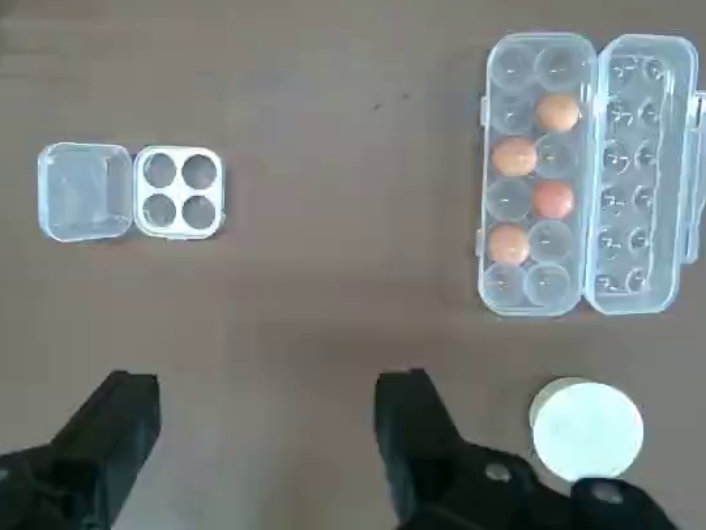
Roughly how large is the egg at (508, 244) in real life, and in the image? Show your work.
Physical size ≈ 4.3 cm
Edges: (488, 244), (529, 244)
Apparent size = 529 - 488 = 41 px
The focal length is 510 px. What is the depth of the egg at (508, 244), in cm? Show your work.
Distance from the camera = focal length * physical size / apparent size = 510 * 4.3 / 41 = 53.5 cm
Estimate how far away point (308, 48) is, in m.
0.581
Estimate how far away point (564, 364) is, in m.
0.597
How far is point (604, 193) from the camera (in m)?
0.555
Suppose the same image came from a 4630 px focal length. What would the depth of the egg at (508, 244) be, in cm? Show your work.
Distance from the camera = focal length * physical size / apparent size = 4630 * 4.3 / 41 = 485.6 cm
